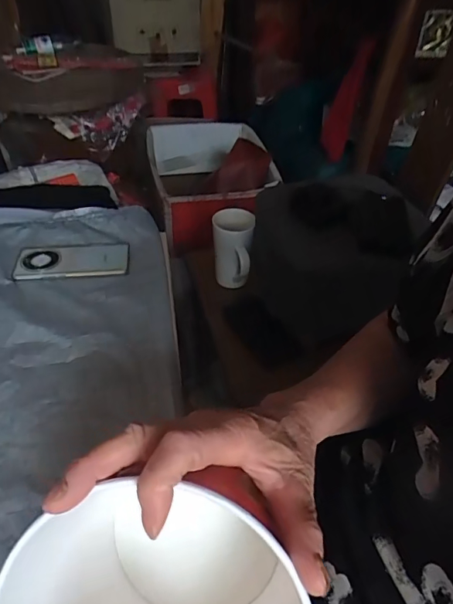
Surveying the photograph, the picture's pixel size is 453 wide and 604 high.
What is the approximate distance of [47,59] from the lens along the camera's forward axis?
4.502 feet

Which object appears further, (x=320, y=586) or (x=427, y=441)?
(x=427, y=441)

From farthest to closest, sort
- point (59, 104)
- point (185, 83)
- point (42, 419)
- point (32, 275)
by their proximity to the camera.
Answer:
point (185, 83)
point (59, 104)
point (32, 275)
point (42, 419)

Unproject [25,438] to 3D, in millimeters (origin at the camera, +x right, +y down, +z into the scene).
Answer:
(-203, 137, 449)

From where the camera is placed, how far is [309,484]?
0.868 ft

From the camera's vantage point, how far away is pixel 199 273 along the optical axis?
0.992 meters

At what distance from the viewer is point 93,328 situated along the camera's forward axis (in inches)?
22.06

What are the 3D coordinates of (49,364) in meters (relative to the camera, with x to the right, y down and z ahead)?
(-0.208, 0.073, 0.523)

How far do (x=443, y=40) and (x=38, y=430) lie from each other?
165.4cm

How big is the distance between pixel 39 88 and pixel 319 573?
1523mm

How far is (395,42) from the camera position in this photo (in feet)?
2.871

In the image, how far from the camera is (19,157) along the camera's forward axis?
4.347 feet

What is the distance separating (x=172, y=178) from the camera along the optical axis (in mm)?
1698

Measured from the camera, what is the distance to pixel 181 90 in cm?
225.0

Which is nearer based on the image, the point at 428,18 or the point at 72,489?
the point at 72,489

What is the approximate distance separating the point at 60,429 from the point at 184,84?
88.55 inches

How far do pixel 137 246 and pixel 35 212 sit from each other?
0.800ft

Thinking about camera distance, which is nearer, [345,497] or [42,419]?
[345,497]

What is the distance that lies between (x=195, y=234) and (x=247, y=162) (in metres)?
0.366

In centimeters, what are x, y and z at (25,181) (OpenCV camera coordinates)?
(-49.9, -29.9, 110.9)

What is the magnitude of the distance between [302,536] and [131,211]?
0.639m

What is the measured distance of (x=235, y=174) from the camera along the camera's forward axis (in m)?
1.517

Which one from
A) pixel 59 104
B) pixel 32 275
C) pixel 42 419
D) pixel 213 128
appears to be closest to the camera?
pixel 42 419
